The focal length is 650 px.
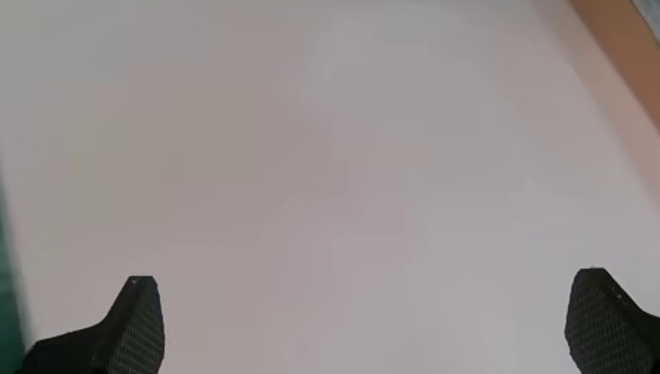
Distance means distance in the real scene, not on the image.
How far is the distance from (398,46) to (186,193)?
0.524 feet

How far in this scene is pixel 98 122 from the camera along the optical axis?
1.246ft

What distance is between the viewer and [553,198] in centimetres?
36.5

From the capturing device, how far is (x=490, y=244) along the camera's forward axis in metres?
0.350

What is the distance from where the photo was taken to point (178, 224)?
1.149ft

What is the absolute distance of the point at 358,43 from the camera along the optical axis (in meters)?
0.412

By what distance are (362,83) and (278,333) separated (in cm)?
16.1

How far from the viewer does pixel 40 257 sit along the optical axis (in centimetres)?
33.9

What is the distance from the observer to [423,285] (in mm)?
338

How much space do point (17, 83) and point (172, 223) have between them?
13.6cm

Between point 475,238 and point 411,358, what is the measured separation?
76 mm

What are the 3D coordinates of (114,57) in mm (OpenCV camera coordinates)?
(-131, -78, 402)

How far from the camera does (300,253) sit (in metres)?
0.345

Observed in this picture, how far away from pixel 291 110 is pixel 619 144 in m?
0.192

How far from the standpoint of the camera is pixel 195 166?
36.7 centimetres

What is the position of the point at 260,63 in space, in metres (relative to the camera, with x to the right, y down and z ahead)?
(-0.043, -0.074, 0.403)

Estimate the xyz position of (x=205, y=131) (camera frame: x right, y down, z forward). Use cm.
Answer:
(-7.2, -3.1, 37.9)

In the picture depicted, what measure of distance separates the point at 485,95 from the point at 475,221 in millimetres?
85
